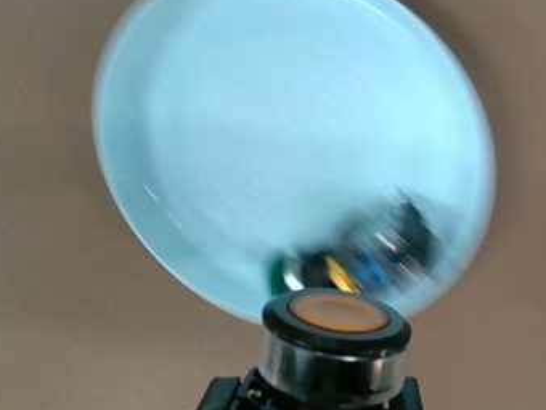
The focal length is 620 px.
From the camera, how far is the surface at (150,274)? Measure in cm. 36.5 cm
What's the distance to the surface at (93,192) from the camera position? Measure in cm. 34.9 cm
How far is the surface at (379,330) from me, looking through this camera? Measure in cm. 14.4 cm
depth of the surface at (259,20)
Measure in cm. 27.1 cm
